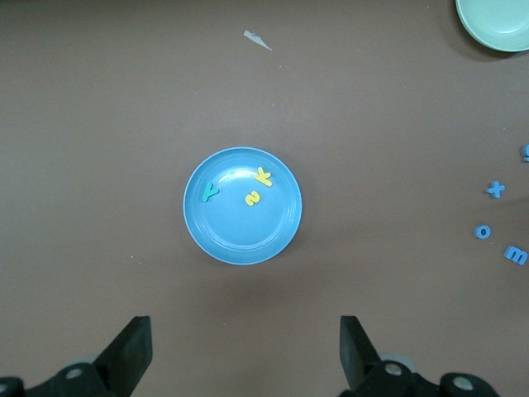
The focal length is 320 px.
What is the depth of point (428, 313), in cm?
58.6
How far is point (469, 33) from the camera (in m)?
0.530
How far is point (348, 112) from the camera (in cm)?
55.2
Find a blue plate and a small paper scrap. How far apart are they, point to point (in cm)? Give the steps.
Blue plate: at (243, 194), depth ≈ 55.3 cm
Small paper scrap: at (252, 36), depth ≈ 53.7 cm
Gap across the image ≈ 26.6 cm
Depth gap = 55.3 − 53.7 = 1.6 cm
Distance = √(gap across the image² + depth gap²) = √(26.6² + 1.6²) = 26.6 cm
